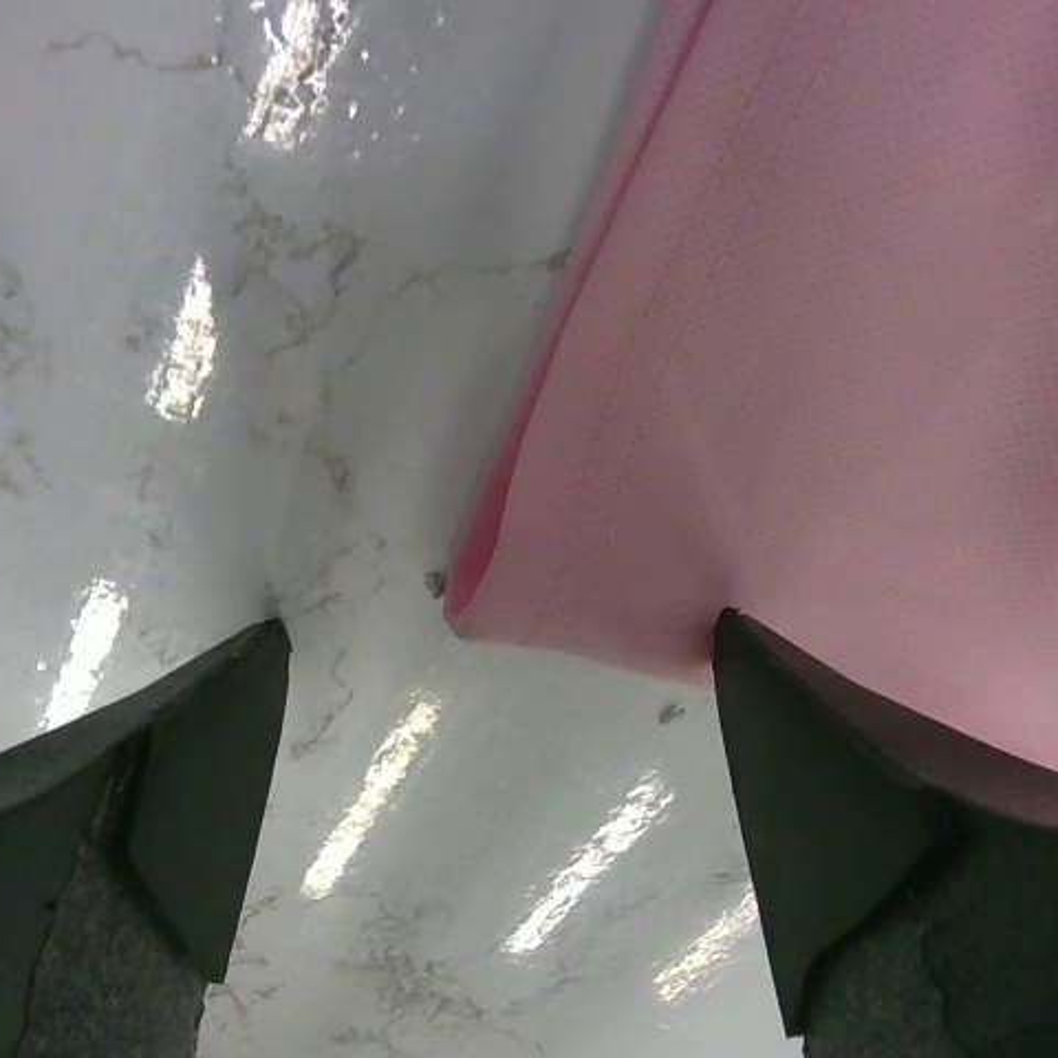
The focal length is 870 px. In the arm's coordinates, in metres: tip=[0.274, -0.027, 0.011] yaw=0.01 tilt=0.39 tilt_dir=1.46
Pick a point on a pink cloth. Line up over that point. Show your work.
Pink cloth: pixel (862, 395)
Going straight down, the gripper lands at: (496, 630)
Offset right in the image ≈ 0.057 m
Offset up in the image ≈ 0.042 m
Image right, in the arm's axes = (cos(yaw), sin(yaw)) = (cos(0.01), sin(0.01)) = (1.000, 0.010)
Image up, in the arm's axes = (-sin(yaw), cos(yaw)) = (-0.010, 1.000)
Move = offset right × image right + offset up × image up = 0.057 × (1.000, 0.010) + 0.042 × (-0.010, 1.000) = (0.057, 0.043) m
Goal = tip + move = (0.274, -0.027) + (0.057, 0.043) = (0.331, 0.016) m
Distance to move = √(0.057² + 0.043²) = 0.071 m
Lined up before moving (within 0.02 m)? 0.071 ≥ 0.02, so no
